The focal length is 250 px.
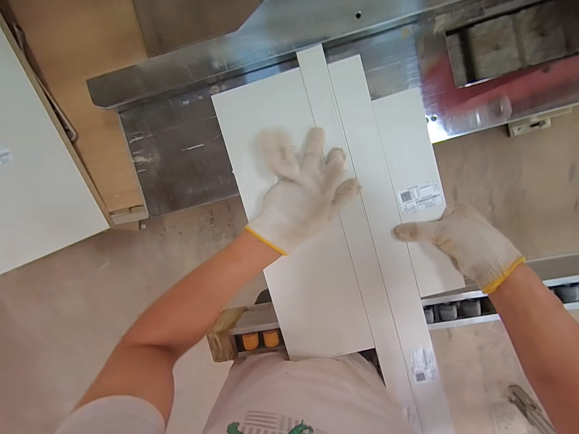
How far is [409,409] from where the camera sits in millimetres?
409

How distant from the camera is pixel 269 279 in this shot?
0.402 m

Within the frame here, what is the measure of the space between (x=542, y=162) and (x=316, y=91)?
171.6 centimetres

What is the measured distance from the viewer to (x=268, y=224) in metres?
0.334

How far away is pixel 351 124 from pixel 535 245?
176.6cm

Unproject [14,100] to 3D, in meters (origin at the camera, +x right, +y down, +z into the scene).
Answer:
(-0.668, -0.284, 0.603)

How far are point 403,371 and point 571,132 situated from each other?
5.518 ft

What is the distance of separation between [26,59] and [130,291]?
64.01 inches

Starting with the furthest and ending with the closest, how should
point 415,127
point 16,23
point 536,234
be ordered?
1. point 536,234
2. point 16,23
3. point 415,127

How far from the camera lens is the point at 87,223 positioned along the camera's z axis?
80.4cm

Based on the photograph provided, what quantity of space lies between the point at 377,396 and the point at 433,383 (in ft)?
0.457

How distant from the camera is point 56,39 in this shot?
48.3cm

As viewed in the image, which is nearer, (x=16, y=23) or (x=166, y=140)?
(x=166, y=140)

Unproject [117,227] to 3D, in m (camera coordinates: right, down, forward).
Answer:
(-1.015, 0.058, 1.463)

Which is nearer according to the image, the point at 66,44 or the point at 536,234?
the point at 66,44

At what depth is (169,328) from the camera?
303mm

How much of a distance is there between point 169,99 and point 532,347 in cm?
59.6

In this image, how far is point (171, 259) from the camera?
1499 millimetres

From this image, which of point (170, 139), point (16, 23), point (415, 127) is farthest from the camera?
point (16, 23)

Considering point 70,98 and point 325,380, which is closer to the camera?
point 325,380

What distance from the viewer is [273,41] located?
0.357 m

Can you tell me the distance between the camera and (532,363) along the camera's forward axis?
0.292 metres

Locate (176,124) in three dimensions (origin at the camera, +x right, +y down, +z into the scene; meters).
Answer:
(-0.183, -0.150, 0.401)
